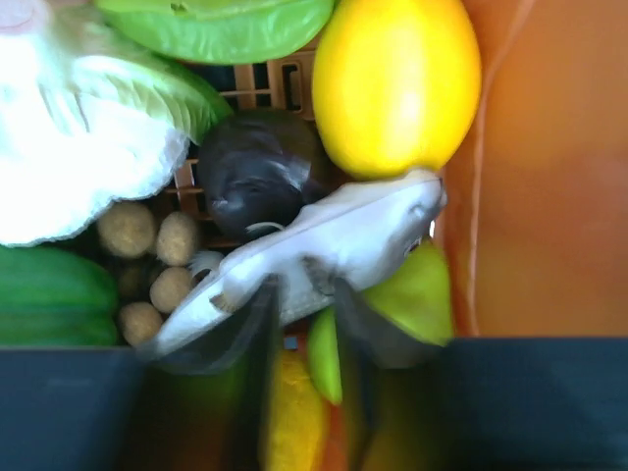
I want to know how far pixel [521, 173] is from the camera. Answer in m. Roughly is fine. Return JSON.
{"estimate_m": 0.13}
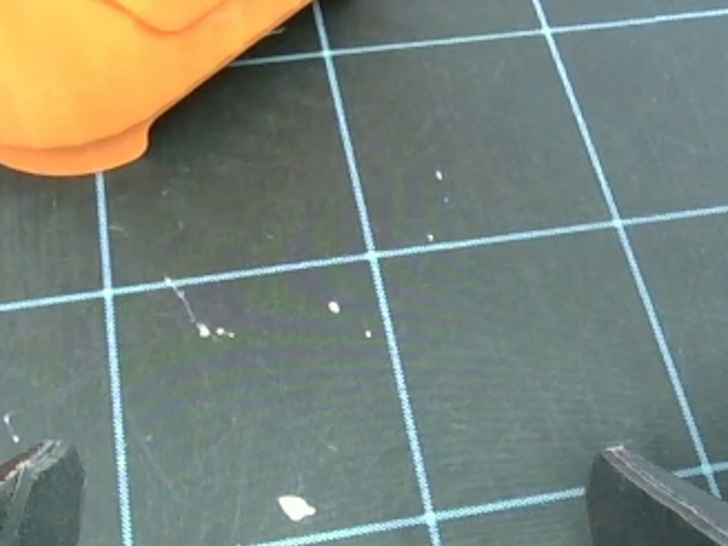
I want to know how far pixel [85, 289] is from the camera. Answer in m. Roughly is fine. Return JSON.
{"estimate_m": 0.34}
